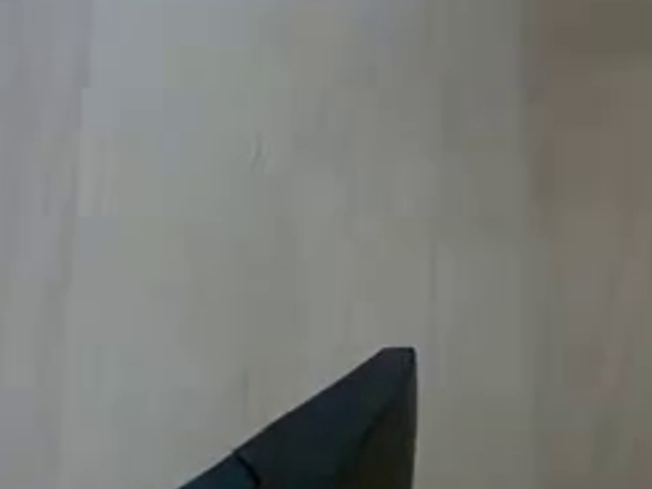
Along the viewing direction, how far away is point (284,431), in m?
Roughly 0.080 meters.

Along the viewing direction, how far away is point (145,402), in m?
Roughly 0.178 meters.

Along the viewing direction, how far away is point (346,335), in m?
Roughly 0.177 meters.

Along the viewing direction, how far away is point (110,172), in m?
Roughly 0.188 meters.

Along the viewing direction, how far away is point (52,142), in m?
Roughly 0.190 meters.

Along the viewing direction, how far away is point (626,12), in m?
Roughly 0.185 meters.

